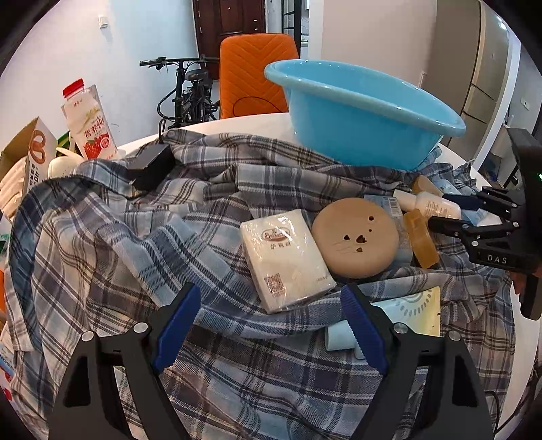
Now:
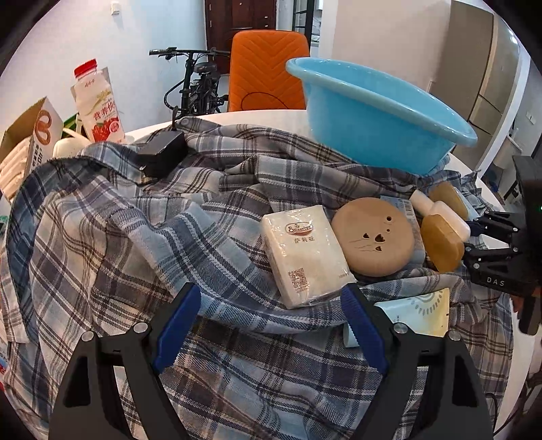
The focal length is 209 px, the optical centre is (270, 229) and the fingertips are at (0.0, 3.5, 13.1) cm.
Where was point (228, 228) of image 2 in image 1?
[211, 237]
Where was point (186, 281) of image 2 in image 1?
[168, 288]
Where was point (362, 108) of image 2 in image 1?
[345, 109]
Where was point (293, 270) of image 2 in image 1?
[270, 275]
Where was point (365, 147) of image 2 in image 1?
[350, 147]
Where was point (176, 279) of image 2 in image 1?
[157, 287]
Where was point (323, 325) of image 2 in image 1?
[301, 329]
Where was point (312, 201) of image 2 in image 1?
[292, 206]
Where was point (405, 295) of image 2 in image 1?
[390, 297]
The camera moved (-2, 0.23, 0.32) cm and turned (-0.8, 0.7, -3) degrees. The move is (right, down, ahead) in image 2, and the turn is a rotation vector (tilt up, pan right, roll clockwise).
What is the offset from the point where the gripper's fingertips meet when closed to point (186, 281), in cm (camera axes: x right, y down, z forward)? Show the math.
Match in image 1: (168, 288)
Lens distortion: too large to triangulate
Depth ~ 12.4 cm
Right of the camera ~ -5.4 cm
Down from the camera ~ 3.4 cm
Offset = (right, down, depth) - fingertips = (-5.4, 3.4, 12.4) - (0.0, 3.5, 13.1) = (-5.4, -0.1, -0.7) cm
Between the fingers? no
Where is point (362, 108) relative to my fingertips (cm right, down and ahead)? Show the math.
Match in image 1: (345, 109)
Lens distortion: too large to triangulate
Depth ~ 16.8 cm
Right of the camera ~ 9.2 cm
Down from the camera ~ -12.1 cm
Offset = (right, down, depth) - fingertips = (9.2, -12.1, 16.8) - (0.0, 3.5, 13.1) = (9.2, -15.6, 3.7) cm
Between the fingers? no
